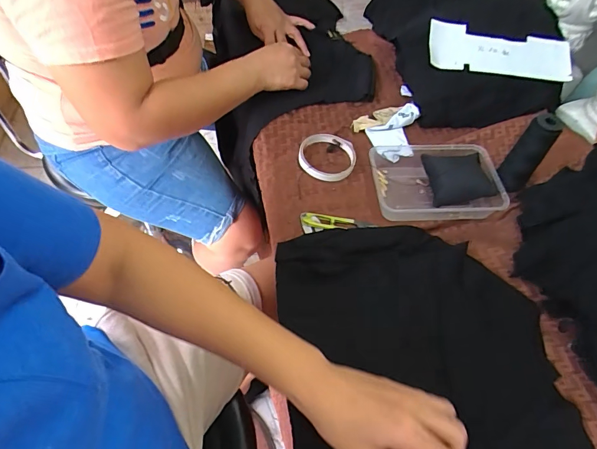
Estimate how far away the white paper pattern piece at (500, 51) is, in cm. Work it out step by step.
Endpoints: (428, 42), (571, 67)
Physical size ~ 24.1 cm
Size in pixels = sqrt((571 - 428)**2 + (67 - 42)**2) = 145 px
Focal length ~ 380 px
Distance from the camera = focal length * physical size / size in pixels = 380 * 24.1 / 145 = 63.2 cm
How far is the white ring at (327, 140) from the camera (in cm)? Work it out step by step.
Endpoints: (297, 158), (356, 157)
Physical size ~ 8.8 cm
Size in pixels = sqrt((356 - 297)**2 + (158 - 157)**2) = 59 px
Distance from the camera = focal length * physical size / size in pixels = 380 * 8.8 / 59 = 56.7 cm
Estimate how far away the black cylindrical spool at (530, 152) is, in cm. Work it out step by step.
Endpoints: (555, 115), (504, 187)
Physical size ~ 12.0 cm
Size in pixels = sqrt((555 - 504)**2 + (187 - 115)**2) = 88 px
Distance from the camera = focal length * physical size / size in pixels = 380 * 12.0 / 88 = 51.8 cm
